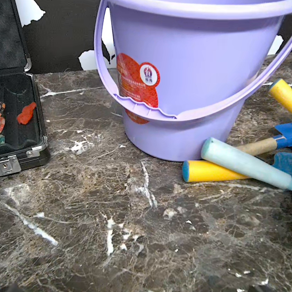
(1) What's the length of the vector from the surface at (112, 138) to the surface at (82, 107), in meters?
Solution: about 0.096 meters
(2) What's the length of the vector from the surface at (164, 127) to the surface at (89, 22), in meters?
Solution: about 0.345 meters
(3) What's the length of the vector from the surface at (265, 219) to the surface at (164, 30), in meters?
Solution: about 0.212 meters
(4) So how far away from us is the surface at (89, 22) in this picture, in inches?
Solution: about 19.7 inches
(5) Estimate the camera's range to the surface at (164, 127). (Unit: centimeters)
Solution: about 27.5 centimeters
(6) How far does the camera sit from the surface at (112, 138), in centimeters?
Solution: about 35.1 centimeters
